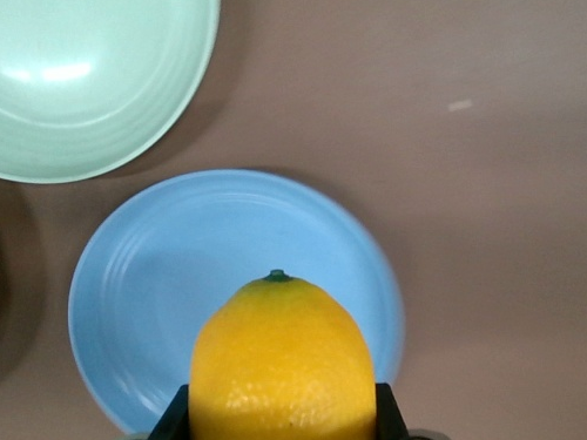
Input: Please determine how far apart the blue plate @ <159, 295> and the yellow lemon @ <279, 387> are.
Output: Approx. 7.2 in
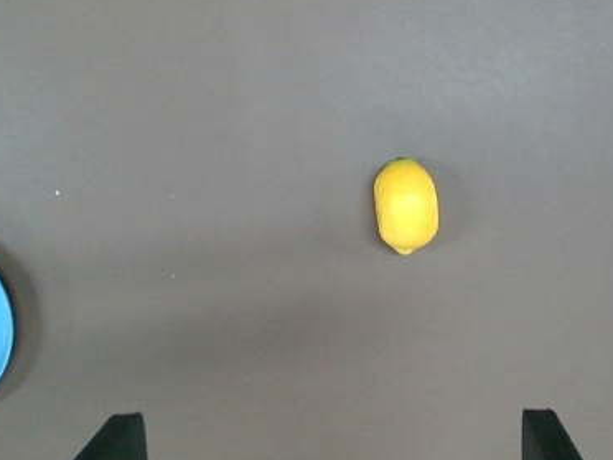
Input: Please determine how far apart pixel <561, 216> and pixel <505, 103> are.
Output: Approx. 5.0 in
